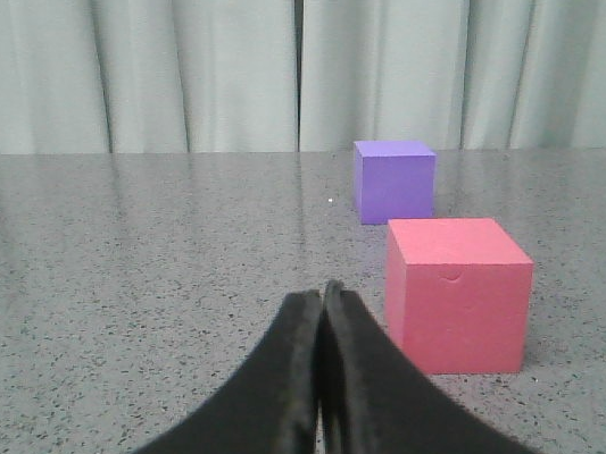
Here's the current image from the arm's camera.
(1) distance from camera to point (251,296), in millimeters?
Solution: 358 mm
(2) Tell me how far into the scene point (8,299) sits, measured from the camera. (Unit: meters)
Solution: 0.364 m
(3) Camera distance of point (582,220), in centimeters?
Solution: 47.2 cm
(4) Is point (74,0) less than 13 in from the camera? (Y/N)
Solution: N
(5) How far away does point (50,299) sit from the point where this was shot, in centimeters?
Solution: 36.3 cm
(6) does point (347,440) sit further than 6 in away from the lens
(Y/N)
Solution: N
